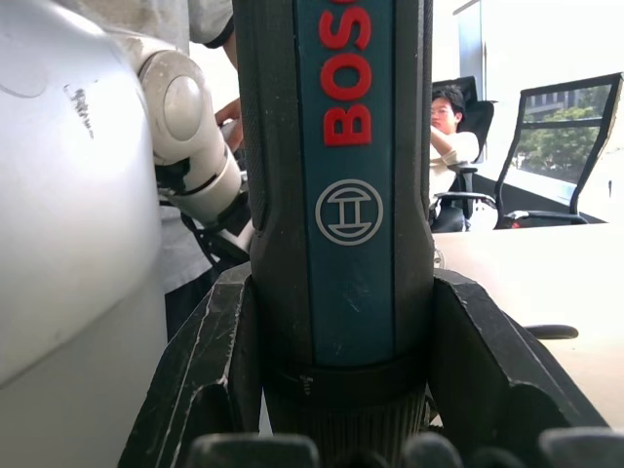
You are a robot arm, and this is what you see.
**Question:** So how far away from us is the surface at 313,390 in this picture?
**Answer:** Roughly 74 millimetres

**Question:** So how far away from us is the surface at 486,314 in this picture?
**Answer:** Roughly 65 millimetres

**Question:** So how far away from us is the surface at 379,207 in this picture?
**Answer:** Roughly 66 millimetres

